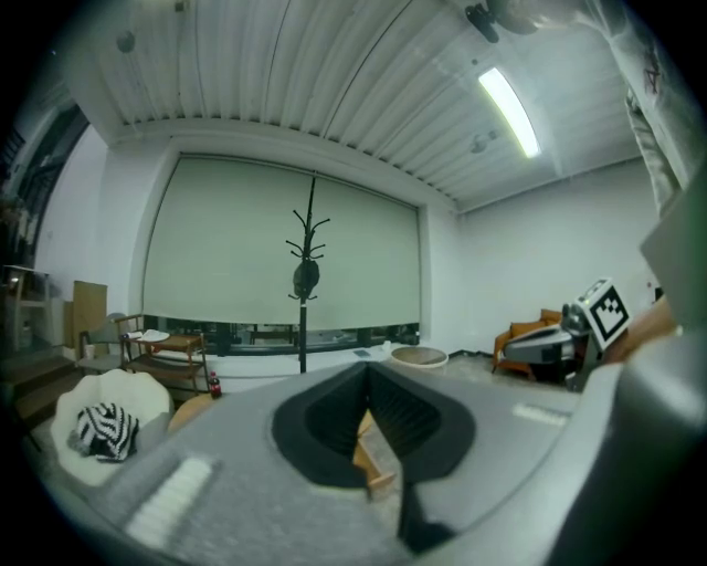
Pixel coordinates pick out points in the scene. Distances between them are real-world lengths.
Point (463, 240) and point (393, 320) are 2.04 metres apart.
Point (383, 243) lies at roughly 2.19 metres from the camera.
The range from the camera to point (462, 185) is 2.19 metres.
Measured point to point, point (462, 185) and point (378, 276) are 2.03 metres apart.
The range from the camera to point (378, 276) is 2.11 metres.
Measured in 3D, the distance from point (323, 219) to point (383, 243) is 0.86 metres.
